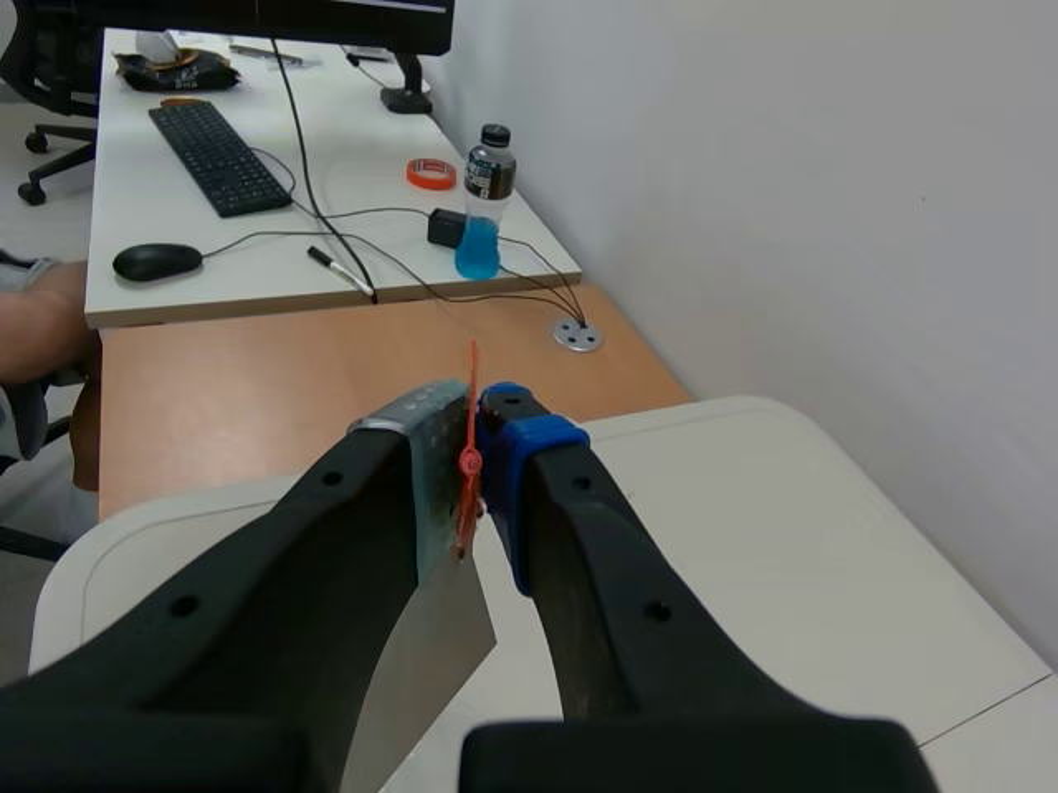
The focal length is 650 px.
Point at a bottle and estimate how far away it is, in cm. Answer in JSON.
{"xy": [490, 164], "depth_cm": 87.4}
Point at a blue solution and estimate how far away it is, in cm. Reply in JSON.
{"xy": [480, 248], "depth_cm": 98.1}
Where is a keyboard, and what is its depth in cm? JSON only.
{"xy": [237, 182], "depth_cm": 104.0}
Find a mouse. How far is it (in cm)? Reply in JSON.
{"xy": [159, 260], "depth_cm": 84.6}
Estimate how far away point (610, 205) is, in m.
0.99
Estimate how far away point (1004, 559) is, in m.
0.55
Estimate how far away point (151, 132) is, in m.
1.14
